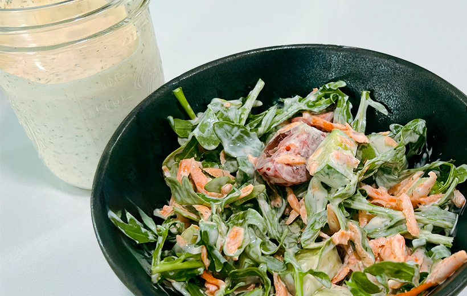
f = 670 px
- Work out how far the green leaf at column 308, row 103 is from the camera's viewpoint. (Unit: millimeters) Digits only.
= 357
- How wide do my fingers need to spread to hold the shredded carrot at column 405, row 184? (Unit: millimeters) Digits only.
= 5
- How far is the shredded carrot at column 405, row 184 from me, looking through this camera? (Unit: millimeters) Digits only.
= 323
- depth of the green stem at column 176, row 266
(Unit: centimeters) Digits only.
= 29.0
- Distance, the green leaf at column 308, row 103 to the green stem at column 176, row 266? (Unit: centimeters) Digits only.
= 11.9
